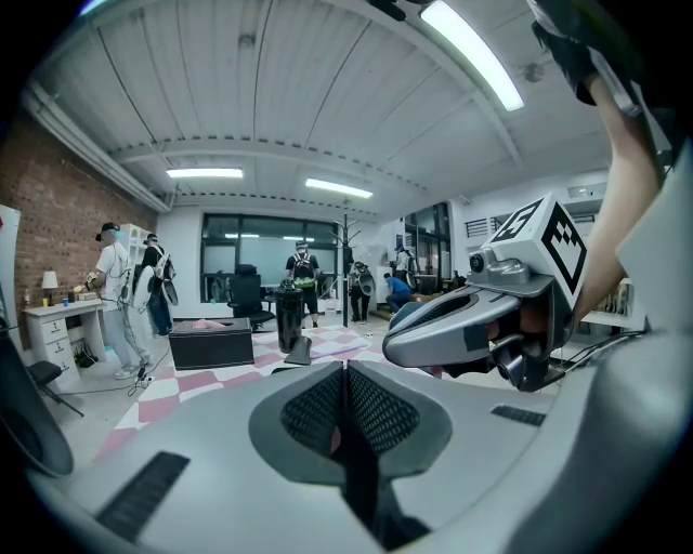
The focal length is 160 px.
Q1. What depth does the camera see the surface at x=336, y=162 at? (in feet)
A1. 7.3 ft

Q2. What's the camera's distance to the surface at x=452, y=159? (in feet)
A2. 6.3 ft

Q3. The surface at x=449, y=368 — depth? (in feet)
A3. 0.4 ft

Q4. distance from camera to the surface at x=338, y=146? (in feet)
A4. 6.5 ft

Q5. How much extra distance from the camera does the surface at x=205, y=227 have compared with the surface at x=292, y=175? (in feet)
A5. 1.6 ft

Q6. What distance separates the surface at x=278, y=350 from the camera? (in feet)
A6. 1.5 ft

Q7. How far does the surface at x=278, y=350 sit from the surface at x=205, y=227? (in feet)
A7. 14.4 ft

